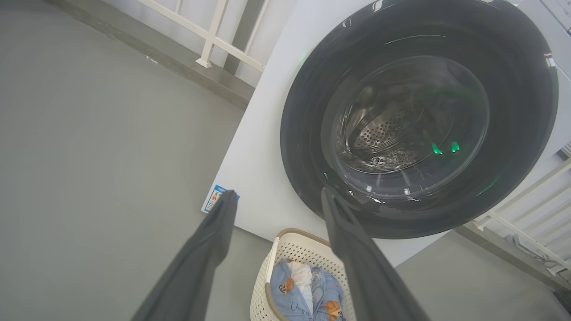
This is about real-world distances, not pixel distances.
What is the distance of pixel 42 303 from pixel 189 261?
50.2cm

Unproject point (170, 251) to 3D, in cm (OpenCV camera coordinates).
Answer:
(-26.9, 18.4, 51.3)

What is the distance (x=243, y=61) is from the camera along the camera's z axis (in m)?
1.283

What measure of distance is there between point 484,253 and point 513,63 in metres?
1.776

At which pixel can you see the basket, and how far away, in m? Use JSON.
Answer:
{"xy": [307, 250], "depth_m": 0.602}

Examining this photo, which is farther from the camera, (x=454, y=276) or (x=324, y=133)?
(x=454, y=276)

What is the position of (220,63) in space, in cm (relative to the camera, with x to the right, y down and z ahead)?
(-38.7, -66.1, 130.2)

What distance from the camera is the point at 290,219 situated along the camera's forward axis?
58.7 centimetres

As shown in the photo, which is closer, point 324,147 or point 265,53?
point 324,147

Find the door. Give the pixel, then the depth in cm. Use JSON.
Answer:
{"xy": [307, 112], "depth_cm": 40.2}

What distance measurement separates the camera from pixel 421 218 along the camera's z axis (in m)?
0.494

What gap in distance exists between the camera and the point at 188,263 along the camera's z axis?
0.071m

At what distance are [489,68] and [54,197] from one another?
0.879 m

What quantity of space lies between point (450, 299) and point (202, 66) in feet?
5.551

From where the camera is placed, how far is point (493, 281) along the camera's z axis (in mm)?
1275

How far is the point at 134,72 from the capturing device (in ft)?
3.186

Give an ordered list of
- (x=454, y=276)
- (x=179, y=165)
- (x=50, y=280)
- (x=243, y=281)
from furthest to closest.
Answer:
(x=454, y=276), (x=179, y=165), (x=243, y=281), (x=50, y=280)

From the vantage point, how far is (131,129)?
2.377ft

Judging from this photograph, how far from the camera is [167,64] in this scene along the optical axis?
1.143 meters
